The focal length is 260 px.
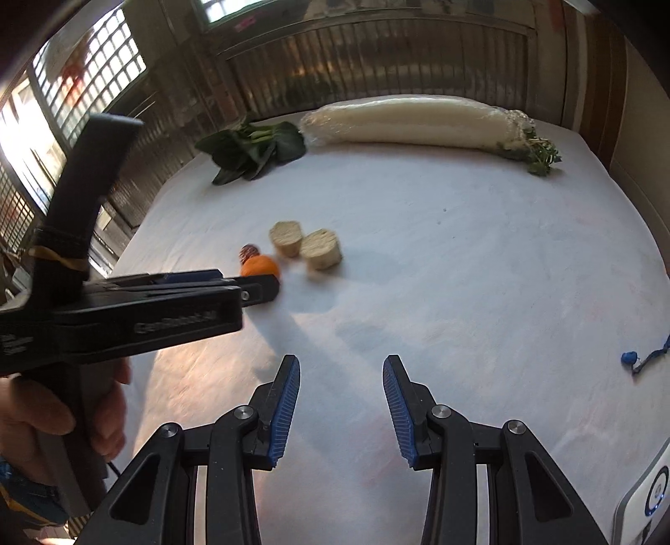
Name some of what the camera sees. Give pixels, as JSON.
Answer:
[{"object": "blue cord", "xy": [629, 358]}, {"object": "red fruit", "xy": [249, 253]}]

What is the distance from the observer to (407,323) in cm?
16.5

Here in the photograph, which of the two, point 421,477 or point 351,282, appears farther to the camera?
point 351,282

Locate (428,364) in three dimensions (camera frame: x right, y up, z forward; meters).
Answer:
(0.056, -0.041, 0.148)

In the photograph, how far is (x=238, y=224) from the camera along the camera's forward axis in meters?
0.270

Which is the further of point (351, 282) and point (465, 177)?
point (465, 177)

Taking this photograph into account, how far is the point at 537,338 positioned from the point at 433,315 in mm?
79

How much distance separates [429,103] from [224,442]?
35.0 centimetres

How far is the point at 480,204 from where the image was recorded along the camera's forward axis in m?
0.206

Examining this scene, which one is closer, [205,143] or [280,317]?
[280,317]

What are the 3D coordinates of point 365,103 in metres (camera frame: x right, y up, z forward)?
(0.036, 0.246, 0.259)

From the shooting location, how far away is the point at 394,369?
10.4 cm

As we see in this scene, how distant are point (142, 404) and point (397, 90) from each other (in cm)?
62.0

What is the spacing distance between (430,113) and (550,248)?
0.204m

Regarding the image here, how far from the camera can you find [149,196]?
0.722 metres

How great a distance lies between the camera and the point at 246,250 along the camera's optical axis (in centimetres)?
21.9

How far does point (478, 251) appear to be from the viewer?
18.1 cm

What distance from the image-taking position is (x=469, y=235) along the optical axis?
191mm
